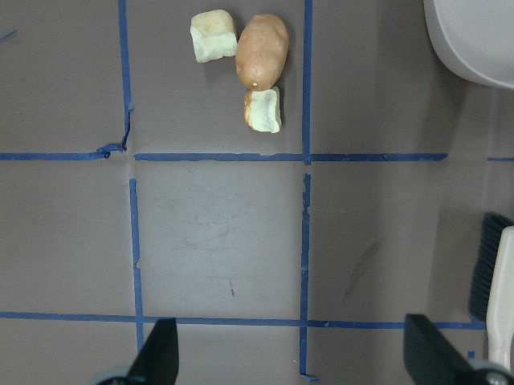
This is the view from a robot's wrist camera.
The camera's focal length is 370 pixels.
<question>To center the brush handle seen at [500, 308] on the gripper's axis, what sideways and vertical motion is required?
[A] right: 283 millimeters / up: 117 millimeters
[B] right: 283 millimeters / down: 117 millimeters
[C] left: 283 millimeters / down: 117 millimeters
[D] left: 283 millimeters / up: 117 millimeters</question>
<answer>B</answer>
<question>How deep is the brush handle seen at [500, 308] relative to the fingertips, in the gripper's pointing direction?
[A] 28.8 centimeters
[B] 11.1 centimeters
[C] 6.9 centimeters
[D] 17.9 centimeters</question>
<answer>A</answer>
